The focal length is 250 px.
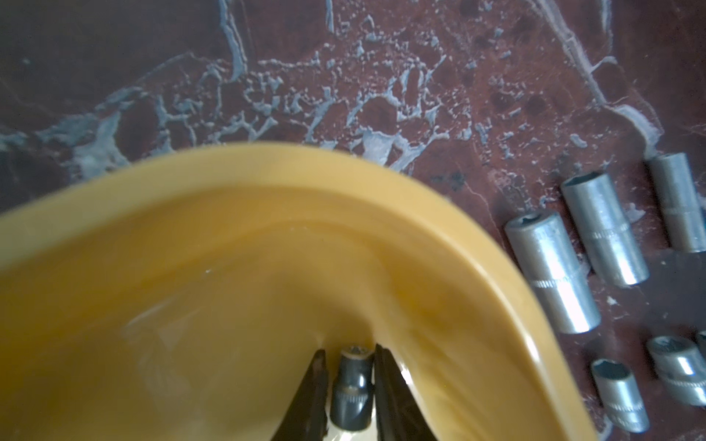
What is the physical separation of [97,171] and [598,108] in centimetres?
22.2

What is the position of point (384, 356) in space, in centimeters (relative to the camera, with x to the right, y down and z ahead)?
(1.1, 4.5, 8.7)

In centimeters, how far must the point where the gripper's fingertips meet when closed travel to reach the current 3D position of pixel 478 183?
8.9

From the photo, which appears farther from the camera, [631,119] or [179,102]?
[631,119]

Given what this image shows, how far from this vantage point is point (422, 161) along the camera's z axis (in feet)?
0.358

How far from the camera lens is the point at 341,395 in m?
0.085

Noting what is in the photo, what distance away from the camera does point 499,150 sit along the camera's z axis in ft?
0.377

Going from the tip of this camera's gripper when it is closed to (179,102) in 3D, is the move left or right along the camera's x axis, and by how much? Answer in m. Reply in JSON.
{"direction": "left", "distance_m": 0.066}

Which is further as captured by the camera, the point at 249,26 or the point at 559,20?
the point at 559,20

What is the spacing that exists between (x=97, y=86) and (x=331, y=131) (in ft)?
0.282

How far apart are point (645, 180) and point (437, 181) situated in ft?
0.379

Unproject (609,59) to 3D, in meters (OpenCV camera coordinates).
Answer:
(0.131, -0.076, 0.125)

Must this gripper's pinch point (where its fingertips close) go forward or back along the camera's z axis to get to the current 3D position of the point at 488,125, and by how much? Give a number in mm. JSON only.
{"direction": "forward", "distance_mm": 19}

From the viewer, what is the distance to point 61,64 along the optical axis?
8.8cm

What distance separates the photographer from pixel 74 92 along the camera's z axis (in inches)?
3.50

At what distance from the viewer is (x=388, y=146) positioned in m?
0.107

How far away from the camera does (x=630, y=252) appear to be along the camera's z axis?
0.108m

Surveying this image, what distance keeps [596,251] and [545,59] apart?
0.291 ft

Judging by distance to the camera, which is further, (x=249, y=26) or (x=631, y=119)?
(x=631, y=119)

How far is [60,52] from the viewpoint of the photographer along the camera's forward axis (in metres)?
0.088

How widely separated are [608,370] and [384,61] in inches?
6.59

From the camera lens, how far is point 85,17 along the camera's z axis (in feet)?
0.294

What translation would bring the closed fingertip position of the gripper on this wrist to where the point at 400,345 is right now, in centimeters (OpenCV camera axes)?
(1.9, -0.4, 0.3)

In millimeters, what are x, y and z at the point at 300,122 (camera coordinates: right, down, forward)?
(-21, -37, 101)

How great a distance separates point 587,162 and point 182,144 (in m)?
0.184
